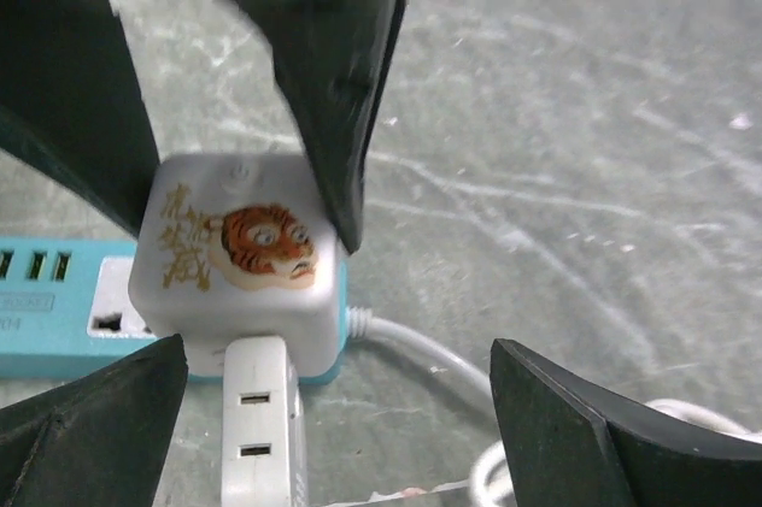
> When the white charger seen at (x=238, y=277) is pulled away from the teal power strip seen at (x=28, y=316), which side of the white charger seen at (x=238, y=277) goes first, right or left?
right
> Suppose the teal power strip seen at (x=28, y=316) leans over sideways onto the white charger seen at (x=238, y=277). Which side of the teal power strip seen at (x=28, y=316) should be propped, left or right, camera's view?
right
